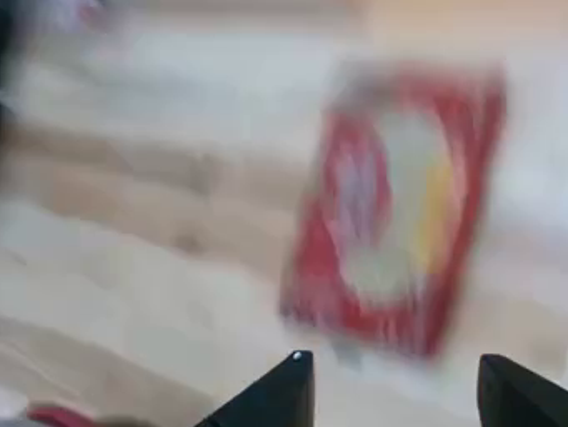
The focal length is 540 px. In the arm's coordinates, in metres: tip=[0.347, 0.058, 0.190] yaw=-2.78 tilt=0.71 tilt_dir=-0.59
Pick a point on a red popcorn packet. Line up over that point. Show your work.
Red popcorn packet: pixel (415, 119)
Spot straight below the gripper: (537, 385)
Error right in the image ≈ -0.056 m
Error up in the image ≈ 0.156 m
Image right, in the arm's axes = (cos(yaw), sin(yaw)) = (cos(-2.78), sin(-2.78)) = (-0.935, -0.354)
Image up, in the arm's axes = (-sin(yaw), cos(yaw)) = (0.354, -0.935)
Move = error right * image right + error up * image up = -0.056 * (-0.935, -0.354) + 0.156 * (0.354, -0.935) = (0.108, -0.126) m
Target = tip + move = (0.347, 0.058) + (0.108, -0.126) = (0.455, -0.068) m
Length of the move = sqrt(0.108^2 + (-0.126)^2) = 0.166 m
Lined up to begin with (within 0.02 m)? 0.166 >= 0.02, so no
